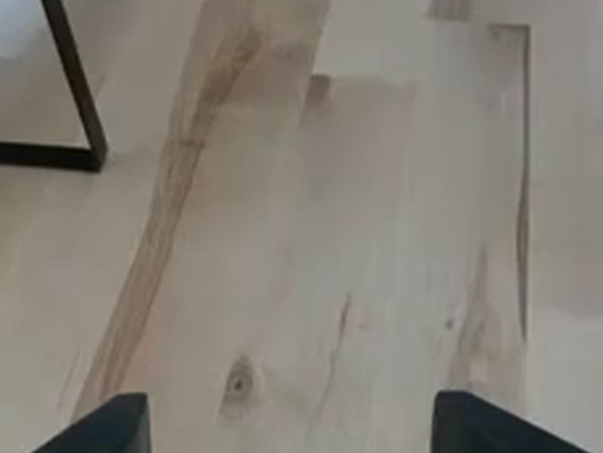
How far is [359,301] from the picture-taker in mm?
280

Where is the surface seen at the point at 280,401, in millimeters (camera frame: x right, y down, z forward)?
(-7, 53, 254)

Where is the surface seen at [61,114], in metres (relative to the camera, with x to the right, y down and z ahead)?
(-0.101, -0.047, 0.352)

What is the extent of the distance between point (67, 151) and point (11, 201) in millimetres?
31

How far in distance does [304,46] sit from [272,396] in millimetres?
178

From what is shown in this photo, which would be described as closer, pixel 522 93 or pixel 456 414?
pixel 456 414

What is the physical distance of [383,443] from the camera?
0.800 feet

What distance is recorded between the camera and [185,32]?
1.271 feet

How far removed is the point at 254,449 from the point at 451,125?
156 millimetres

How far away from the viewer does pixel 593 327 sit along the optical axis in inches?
10.65

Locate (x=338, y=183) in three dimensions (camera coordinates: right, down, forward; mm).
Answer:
(13, -16, 318)

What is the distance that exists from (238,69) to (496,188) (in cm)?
12.2

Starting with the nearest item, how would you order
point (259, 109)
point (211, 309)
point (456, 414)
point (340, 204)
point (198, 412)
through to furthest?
1. point (456, 414)
2. point (198, 412)
3. point (211, 309)
4. point (340, 204)
5. point (259, 109)

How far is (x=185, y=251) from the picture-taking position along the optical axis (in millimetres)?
297

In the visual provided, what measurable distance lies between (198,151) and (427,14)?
0.13 meters

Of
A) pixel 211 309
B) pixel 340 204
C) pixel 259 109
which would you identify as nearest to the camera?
pixel 211 309

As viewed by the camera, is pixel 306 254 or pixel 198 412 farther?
pixel 306 254

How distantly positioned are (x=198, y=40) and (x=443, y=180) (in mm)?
135

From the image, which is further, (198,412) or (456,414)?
(198,412)

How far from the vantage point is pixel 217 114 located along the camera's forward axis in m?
0.35

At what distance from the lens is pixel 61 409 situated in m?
0.25

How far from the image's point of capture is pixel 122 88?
1.187ft

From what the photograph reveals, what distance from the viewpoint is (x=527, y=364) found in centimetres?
26.2
